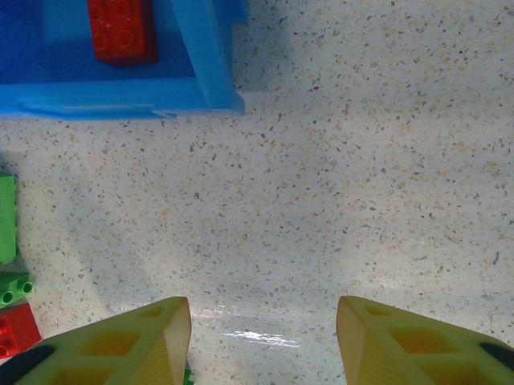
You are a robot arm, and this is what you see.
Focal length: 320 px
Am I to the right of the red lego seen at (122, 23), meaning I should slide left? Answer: Yes.
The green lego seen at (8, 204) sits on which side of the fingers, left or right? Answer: left
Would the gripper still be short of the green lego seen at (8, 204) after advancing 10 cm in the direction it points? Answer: Yes.
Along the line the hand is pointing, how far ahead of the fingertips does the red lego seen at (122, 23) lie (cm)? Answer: 13.6
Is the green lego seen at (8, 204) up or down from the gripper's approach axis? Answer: down
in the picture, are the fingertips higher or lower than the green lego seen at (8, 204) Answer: Lower.
